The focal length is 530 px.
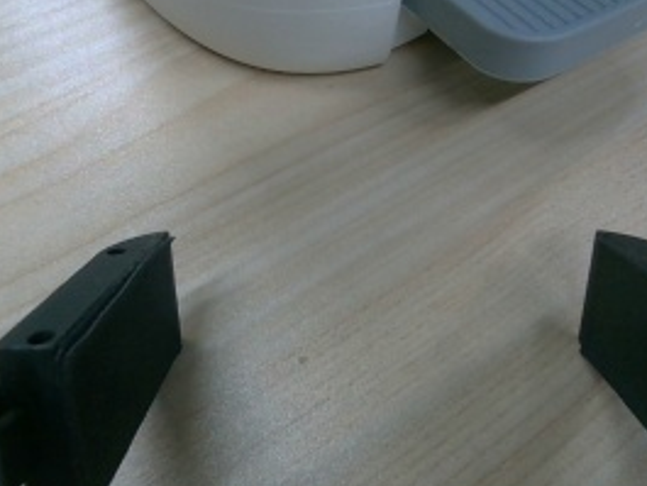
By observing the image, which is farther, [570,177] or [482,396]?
[570,177]

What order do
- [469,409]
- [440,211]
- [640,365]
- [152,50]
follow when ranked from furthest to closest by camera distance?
[152,50] > [440,211] > [469,409] > [640,365]

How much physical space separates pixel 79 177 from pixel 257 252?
0.05m

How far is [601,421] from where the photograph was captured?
99 mm

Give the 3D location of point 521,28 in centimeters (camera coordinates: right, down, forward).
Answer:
(3.9, -4.3, 10.2)

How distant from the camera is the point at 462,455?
0.10 meters

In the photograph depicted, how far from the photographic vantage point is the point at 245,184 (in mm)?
125

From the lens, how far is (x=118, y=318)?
0.07m

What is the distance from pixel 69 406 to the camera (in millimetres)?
62

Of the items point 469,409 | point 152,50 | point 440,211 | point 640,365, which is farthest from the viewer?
point 152,50

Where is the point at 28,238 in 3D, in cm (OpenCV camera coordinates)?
(-6.5, -0.1, 11.9)

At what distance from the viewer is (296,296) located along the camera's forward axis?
0.366 feet

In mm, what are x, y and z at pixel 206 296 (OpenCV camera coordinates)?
(-24, 11, 112)

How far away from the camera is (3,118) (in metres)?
0.13

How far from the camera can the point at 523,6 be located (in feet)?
0.34

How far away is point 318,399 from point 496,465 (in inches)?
1.36

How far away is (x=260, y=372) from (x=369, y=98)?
0.246 ft

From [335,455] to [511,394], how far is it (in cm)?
3.6

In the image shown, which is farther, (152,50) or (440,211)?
(152,50)

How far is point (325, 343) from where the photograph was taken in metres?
0.11

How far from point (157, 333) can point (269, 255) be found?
0.121 feet

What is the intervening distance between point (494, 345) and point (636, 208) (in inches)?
1.98

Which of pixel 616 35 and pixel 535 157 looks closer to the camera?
pixel 616 35
